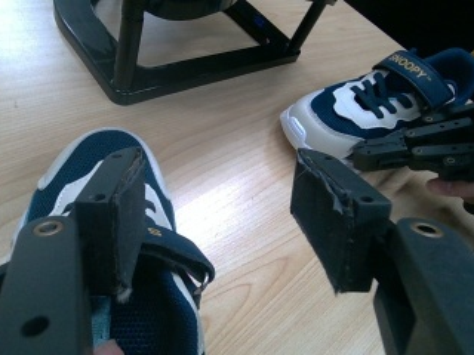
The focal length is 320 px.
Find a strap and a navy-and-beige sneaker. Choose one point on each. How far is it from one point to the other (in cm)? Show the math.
Strap: pixel (402, 62), depth ≈ 30.5 cm
Navy-and-beige sneaker: pixel (351, 113), depth ≈ 28.5 cm
Difference in the image plane ≈ 7.9 cm
Depth difference = 30.5 - 28.5 = 2.0 cm
Total distance = √(difference in the image plane² + depth difference²) = √(7.9² + 2.0²) = 8.1 cm
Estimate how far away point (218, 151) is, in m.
0.284
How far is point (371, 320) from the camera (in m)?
0.232
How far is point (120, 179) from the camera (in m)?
0.087
